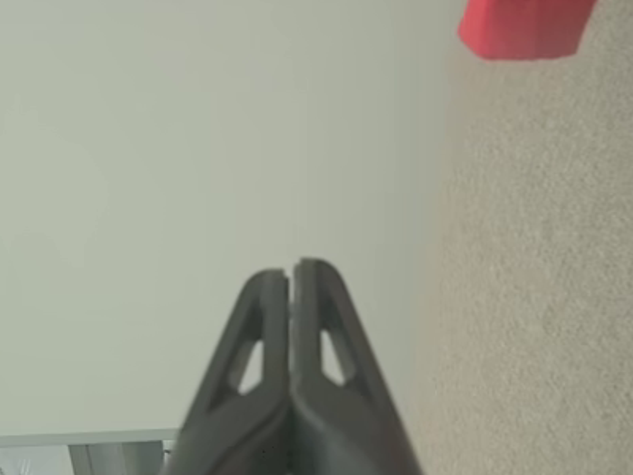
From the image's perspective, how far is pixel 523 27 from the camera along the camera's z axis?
0.456ft

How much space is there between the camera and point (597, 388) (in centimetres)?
26.1

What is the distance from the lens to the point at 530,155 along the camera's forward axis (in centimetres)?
31.0

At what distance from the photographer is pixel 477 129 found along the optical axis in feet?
1.256

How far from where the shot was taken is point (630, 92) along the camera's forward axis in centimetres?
23.4

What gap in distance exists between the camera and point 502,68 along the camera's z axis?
1.126 feet

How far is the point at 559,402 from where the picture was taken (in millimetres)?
291

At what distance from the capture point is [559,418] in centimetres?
29.2

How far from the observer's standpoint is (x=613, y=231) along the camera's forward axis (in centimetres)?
24.9
